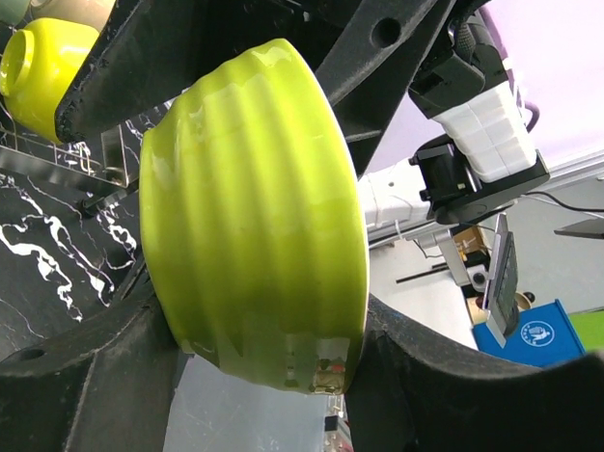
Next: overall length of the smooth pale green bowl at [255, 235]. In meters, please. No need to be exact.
0.09 meters
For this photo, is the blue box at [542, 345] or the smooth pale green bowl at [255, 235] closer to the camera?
The smooth pale green bowl
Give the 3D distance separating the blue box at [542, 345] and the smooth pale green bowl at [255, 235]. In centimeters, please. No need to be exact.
260 centimeters
